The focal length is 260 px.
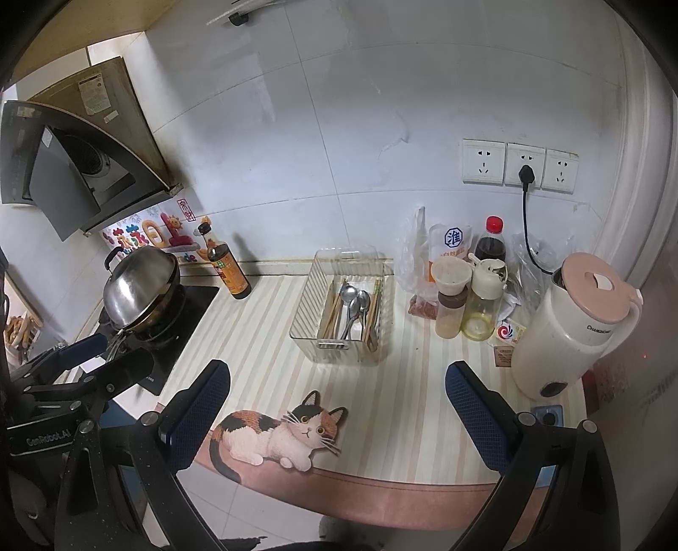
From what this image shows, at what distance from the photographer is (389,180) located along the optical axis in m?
0.485

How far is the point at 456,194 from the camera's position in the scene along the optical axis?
0.465 metres

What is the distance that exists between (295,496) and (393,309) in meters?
0.440

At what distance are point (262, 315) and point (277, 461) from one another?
372 millimetres

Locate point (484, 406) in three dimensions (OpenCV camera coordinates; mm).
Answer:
(52, 41, 75)

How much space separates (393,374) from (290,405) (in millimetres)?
209

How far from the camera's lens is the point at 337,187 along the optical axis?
20.77 inches

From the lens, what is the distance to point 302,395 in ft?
1.597

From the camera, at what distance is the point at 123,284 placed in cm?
54.4

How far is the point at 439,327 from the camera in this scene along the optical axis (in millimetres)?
495

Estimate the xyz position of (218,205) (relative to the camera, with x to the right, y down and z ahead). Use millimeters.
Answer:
(-316, -224, 631)

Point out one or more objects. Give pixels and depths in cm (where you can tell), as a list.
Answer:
- spoons (355, 303): 61.2 cm
- white kettle (572, 335)

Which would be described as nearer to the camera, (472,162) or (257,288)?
(472,162)

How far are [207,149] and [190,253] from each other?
0.430m

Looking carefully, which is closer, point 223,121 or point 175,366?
point 223,121

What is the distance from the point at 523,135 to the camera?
12.79 inches

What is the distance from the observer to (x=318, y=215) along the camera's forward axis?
0.593 meters

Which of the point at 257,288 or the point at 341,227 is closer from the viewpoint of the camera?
the point at 341,227
